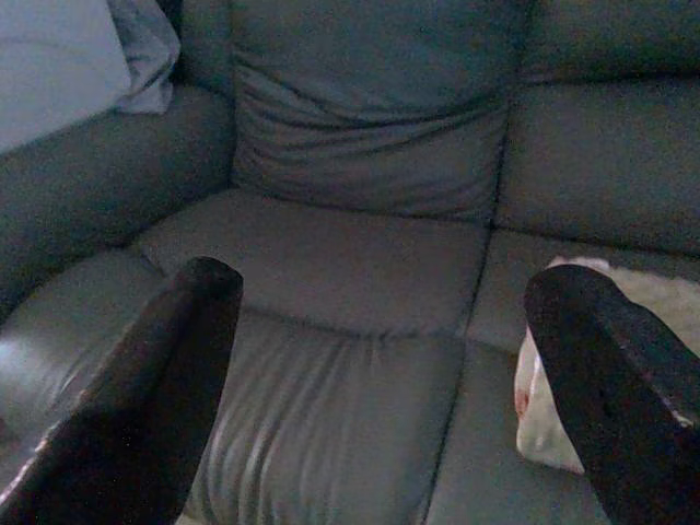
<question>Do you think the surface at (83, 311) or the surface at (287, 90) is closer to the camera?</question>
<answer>surface at (83, 311)</answer>
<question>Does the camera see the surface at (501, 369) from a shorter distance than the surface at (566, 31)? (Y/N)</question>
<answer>Y</answer>
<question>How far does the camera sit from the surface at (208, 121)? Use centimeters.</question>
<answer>84.7</answer>
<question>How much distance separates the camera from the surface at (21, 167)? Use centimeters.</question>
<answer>61.9</answer>
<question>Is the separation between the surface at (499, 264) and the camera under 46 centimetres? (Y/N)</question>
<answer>N</answer>
